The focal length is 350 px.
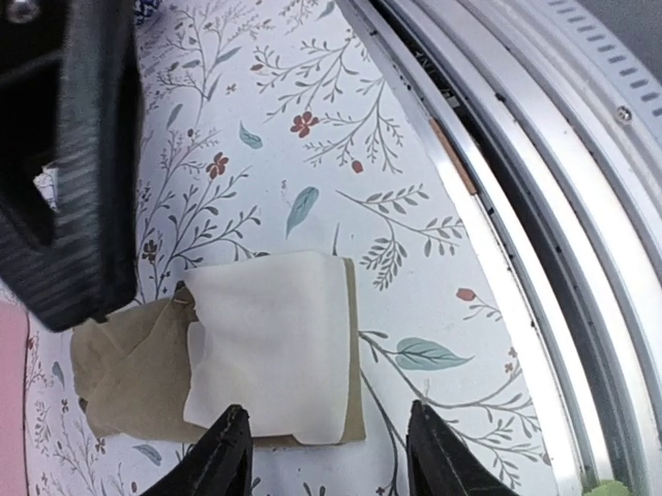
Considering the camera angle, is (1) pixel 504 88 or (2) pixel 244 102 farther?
(2) pixel 244 102

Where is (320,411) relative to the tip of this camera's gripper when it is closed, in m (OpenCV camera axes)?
(-0.004, 0.017, 0.039)

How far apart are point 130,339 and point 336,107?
0.190 metres

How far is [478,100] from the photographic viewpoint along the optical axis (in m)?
0.177

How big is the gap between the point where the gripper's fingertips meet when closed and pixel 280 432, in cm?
4.9

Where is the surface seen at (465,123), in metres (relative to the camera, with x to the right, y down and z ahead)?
(0.085, -0.074, 0.198)

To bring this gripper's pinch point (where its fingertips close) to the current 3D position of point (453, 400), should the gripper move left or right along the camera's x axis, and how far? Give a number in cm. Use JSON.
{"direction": "right", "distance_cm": 5.4}

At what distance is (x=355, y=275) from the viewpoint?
0.552 ft

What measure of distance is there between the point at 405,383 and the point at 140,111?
0.500ft

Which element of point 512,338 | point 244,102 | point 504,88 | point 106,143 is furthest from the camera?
point 244,102

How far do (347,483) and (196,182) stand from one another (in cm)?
19.9

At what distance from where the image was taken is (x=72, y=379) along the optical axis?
210 millimetres

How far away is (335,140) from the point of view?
0.645 ft

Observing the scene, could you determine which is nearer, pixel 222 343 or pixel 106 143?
pixel 106 143

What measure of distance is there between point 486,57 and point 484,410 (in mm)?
197

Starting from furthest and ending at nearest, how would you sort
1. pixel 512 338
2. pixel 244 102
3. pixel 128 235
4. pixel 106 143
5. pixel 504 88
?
pixel 244 102 > pixel 504 88 > pixel 512 338 > pixel 128 235 > pixel 106 143

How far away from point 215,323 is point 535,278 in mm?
156

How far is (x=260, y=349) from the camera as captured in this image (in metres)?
0.146

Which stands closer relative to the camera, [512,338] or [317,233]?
[512,338]

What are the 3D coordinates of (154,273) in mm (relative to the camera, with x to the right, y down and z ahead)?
(-113, 20, 210)

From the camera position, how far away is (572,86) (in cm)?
15.9

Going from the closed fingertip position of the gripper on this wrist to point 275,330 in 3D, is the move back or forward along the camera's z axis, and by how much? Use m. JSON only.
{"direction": "forward", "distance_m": 0.052}

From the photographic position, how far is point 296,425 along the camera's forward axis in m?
0.131

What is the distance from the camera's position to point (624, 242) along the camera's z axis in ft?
0.422

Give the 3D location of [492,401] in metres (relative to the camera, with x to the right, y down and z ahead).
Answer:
(0.071, 0.068, 0.130)

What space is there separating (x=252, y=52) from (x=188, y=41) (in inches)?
4.01

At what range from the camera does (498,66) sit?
0.179 metres
